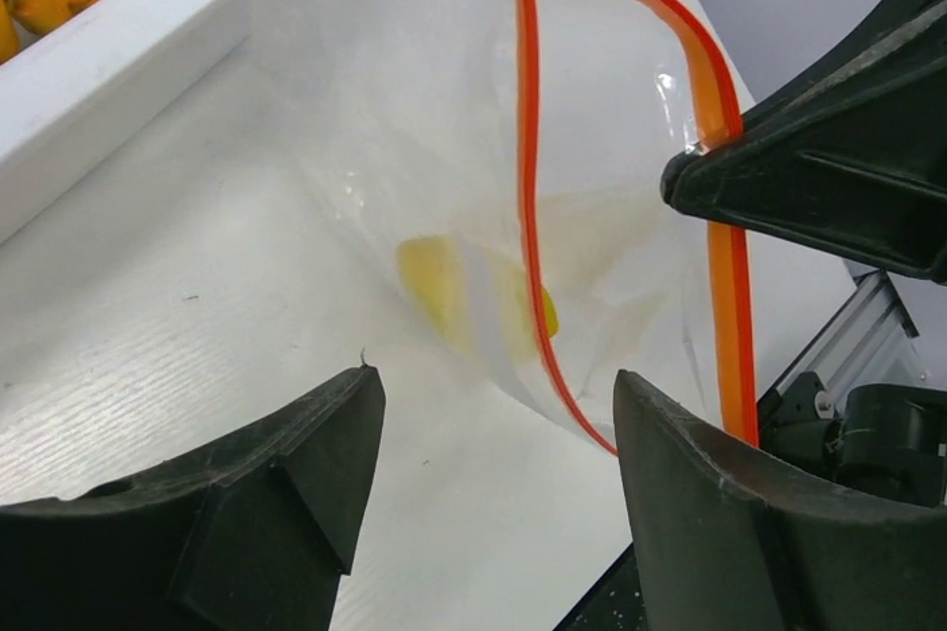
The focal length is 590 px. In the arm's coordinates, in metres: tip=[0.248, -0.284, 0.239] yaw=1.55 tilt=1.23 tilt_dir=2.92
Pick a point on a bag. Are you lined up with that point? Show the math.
Bag: at (447, 147)
Spot straight below the gripper: (319, 439)
Error right in the picture ≈ 0.072 m
Error up in the picture ≈ 0.216 m
Picture right, in the arm's axes = (cos(yaw), sin(yaw)) = (cos(1.55), sin(1.55)) = (0.021, 1.000)
Picture up, in the arm's axes = (-sin(yaw), cos(yaw)) = (-1.000, 0.021)
Move = error right × picture right + error up × picture up = 0.072 × (0.021, 1.000) + 0.216 × (-1.000, 0.021) = (-0.214, 0.077) m
New position = tip + move = (0.248, -0.284) + (-0.214, 0.077) = (0.034, -0.207) m
Length of the move = √((-0.214)² + 0.077²) = 0.227 m
Lined up (within 0.02 m)? 0.227 ≥ 0.02, so no
